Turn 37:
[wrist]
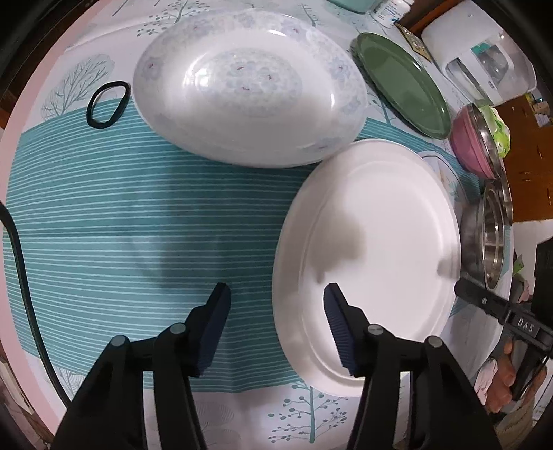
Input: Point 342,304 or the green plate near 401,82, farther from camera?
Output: The green plate near 401,82.
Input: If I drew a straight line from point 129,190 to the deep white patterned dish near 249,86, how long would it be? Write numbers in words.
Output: Ten centimetres.
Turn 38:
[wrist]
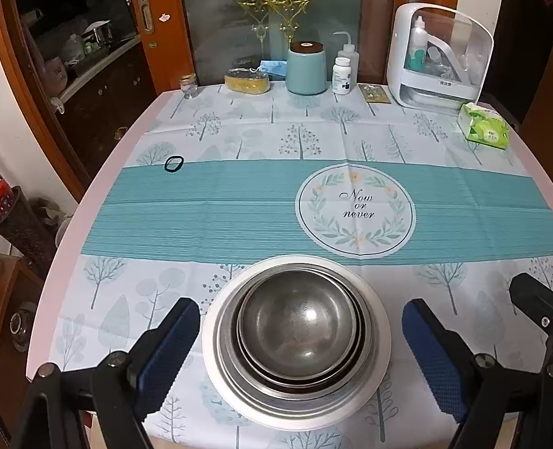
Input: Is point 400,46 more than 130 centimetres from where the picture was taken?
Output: No.
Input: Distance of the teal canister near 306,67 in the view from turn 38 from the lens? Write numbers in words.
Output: Sixty-two centimetres.
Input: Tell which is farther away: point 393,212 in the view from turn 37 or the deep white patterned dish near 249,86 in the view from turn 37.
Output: Point 393,212 in the view from turn 37.
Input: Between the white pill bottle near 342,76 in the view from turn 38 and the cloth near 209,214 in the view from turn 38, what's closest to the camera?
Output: The cloth.
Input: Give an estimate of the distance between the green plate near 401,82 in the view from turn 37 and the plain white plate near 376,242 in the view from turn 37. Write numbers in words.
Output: Twenty centimetres.
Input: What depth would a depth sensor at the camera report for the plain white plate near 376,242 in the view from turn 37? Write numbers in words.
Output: Fourteen centimetres.
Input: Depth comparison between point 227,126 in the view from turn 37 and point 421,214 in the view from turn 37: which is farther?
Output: Point 421,214 in the view from turn 37.
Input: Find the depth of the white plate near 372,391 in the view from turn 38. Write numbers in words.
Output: Twenty-six centimetres.
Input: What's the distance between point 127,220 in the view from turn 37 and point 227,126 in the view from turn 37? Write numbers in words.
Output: Eight centimetres.
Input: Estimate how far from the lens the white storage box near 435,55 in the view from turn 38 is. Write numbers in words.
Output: Forty-nine centimetres.
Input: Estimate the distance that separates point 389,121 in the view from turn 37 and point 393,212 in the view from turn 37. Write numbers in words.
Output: Nine centimetres.
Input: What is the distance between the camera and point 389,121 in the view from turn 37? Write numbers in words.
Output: Sixteen centimetres.
